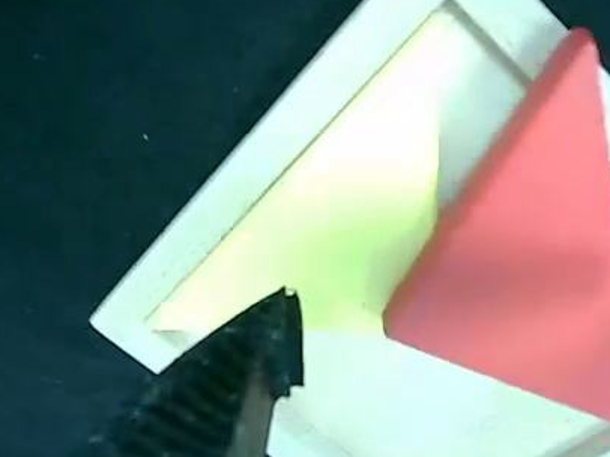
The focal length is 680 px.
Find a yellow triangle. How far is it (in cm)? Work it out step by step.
Pixel: (338, 230)
Edge pixels: (277, 182), (393, 289)
Apparent size = √((393 − 277)² + (289 − 182)²) = 158 px
Physical size ≈ 3.8 cm
Depth = focal length × physical size ÷ apparent size = 680 × 3.8 ÷ 158 = 16.4 cm
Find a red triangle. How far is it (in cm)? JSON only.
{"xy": [514, 293], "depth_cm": 14.5}
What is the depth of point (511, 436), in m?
0.186
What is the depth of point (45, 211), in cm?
16.1
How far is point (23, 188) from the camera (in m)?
0.158
